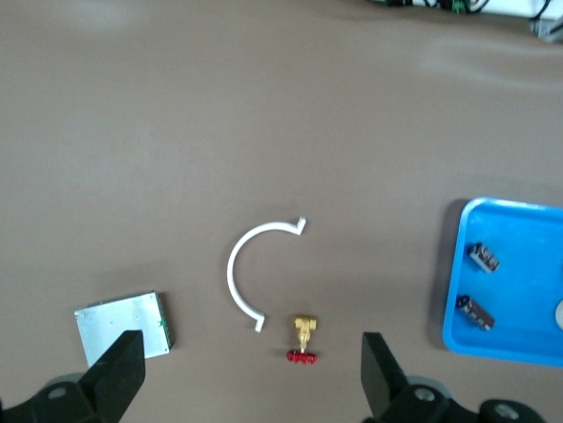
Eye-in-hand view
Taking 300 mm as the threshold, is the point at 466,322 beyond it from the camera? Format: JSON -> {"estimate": true}
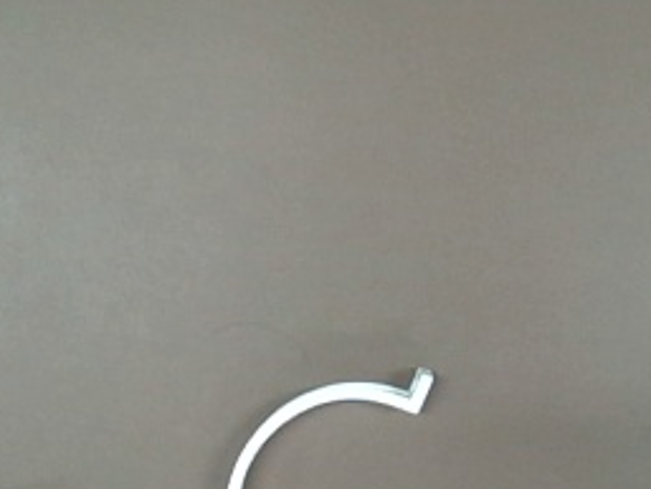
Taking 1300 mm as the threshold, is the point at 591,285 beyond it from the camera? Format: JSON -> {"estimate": false}
